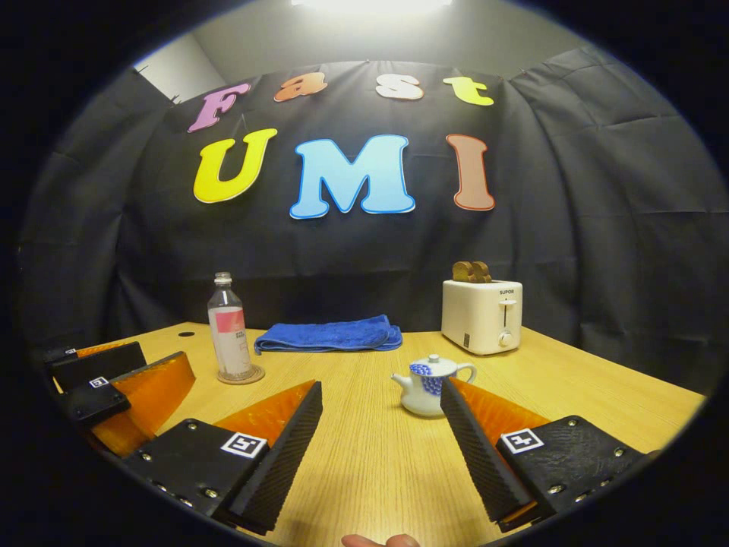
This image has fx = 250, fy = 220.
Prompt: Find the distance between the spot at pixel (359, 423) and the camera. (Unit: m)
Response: 0.246 meters or so.

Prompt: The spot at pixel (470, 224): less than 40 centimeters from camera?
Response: no

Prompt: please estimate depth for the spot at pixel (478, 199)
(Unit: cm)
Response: 66.2 centimeters from the camera.

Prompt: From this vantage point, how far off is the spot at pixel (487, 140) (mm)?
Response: Roughly 662 millimeters from the viewpoint.

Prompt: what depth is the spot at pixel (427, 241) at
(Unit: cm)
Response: 65.6 centimeters or so.

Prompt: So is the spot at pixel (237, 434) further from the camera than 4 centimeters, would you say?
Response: yes

